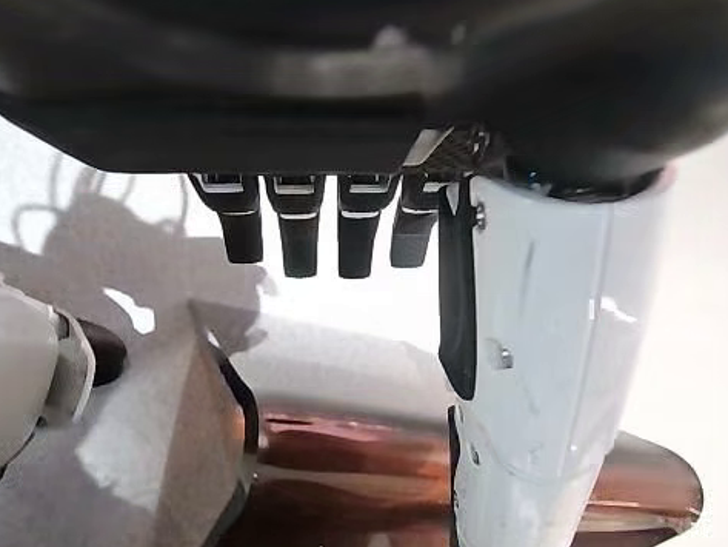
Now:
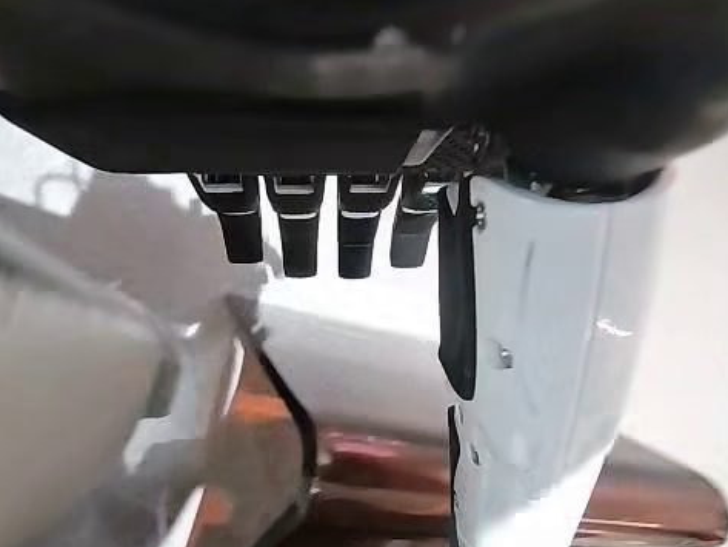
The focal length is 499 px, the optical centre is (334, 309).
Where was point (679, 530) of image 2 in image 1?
[653, 508]
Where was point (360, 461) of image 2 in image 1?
[314, 444]
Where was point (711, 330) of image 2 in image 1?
[679, 321]
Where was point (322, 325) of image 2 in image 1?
[291, 329]
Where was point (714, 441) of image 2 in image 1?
[689, 431]
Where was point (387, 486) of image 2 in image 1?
[344, 469]
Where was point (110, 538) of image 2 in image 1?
out of view
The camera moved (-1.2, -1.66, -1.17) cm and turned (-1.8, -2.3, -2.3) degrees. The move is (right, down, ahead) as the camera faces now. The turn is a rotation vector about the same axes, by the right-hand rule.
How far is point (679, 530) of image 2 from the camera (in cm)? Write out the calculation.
Match in image 1: (653, 508)
Lens distortion: small
Corrected for the turn = (653, 508) rotated by (1.8, 2.3, 2.3) degrees = (670, 508)
Disparity in y = 508 - 530 = -22 px
Pixels from centre = 508 - 309 = 199 px
Depth = (focal length × move down - pixels from centre × move ahead) / disparity = (499 × (-1.66) - 199 × (-1.17)) / (-22) = (-828.34 - (-232.83)) / (-22) = -595.51 / (-22) = 27.1 cm
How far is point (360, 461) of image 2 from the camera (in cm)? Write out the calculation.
Match in image 1: (314, 444)
Lens distortion: small
Corrected for the turn = (314, 444) rotated by (1.8, 2.3, 2.3) degrees = (329, 427)
Disparity in y = 427 - 461 = -34 px
Pixels from centre = 427 - 309 = 118 px
Depth = (focal length × move down - pixels from centre × move ahead) / disparity = (499 × (-1.66) - 118 × (-1.17)) / (-34) = (-828.34 - (-138.06)) / (-34) = -690.28 / (-34) = 20.3 cm
